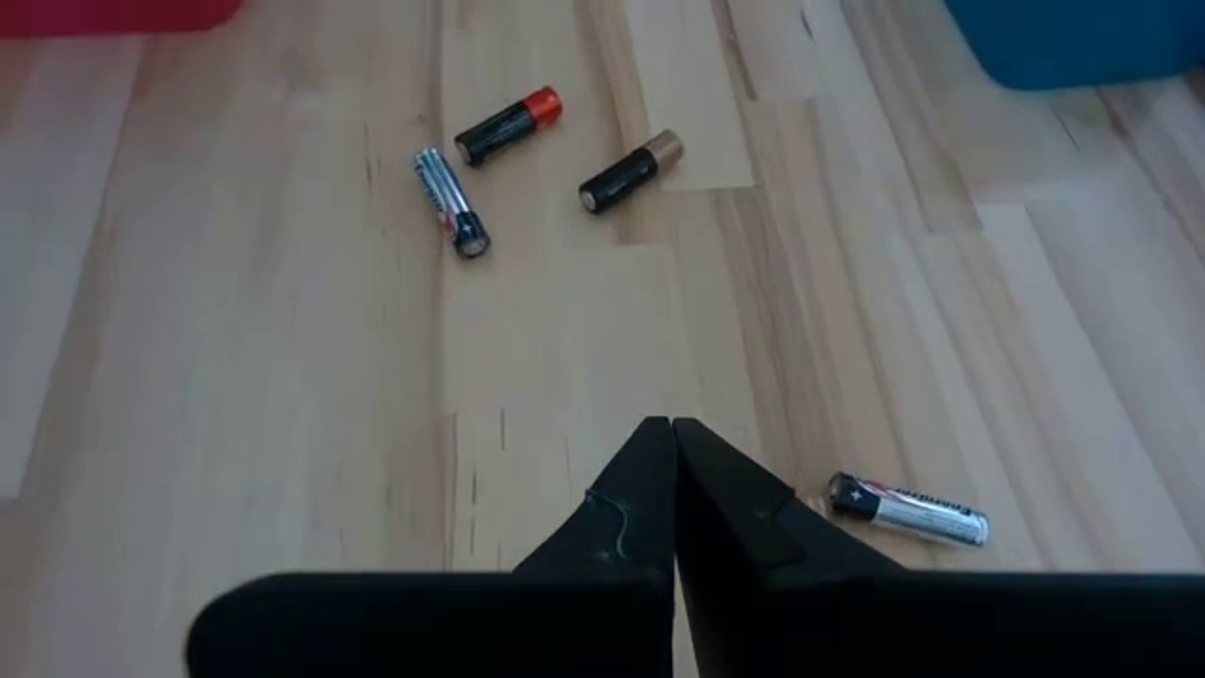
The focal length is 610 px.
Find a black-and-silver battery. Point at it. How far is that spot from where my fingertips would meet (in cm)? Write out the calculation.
Where the fingertips would meet: pixel (668, 446), depth: about 10.9 cm
Black-and-silver battery: pixel (872, 501), depth: about 19.6 cm
Forward = object depth - fingertip depth = 19.6 - 10.9 = 8.7 cm
Right of the fingertips: about 7.5 cm
Down from the fingertips: about 3.3 cm
Total distance = sqrt(forward^2 + right^2 + down^2) = sqrt(8.7^2 + 7.5^2 + 3.3^2) = 12.0 cm
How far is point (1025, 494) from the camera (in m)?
0.212
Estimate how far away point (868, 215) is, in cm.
25.9
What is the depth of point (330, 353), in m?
0.222
